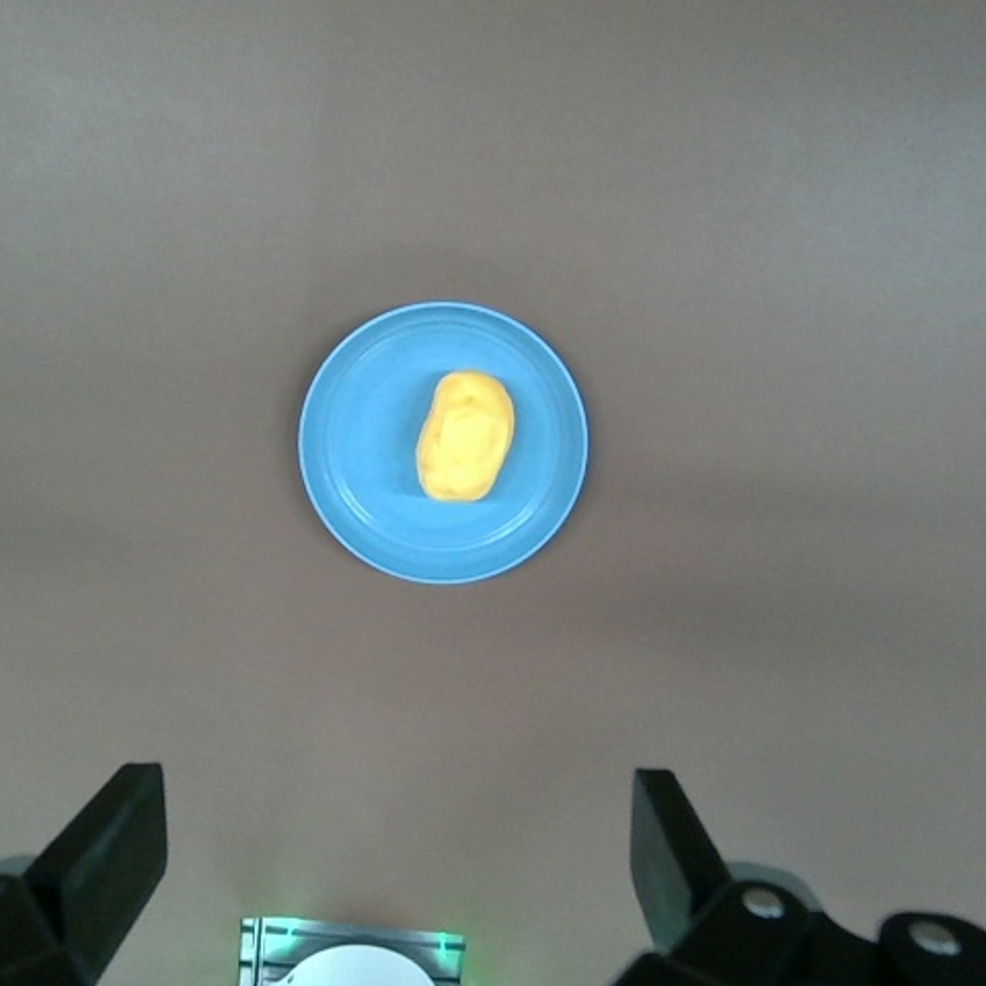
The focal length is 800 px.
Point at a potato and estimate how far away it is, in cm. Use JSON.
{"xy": [467, 436], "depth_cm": 50.9}
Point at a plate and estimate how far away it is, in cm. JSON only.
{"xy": [362, 494], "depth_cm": 56.8}
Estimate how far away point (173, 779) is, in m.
0.641
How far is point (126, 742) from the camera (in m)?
0.631
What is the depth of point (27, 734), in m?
0.629
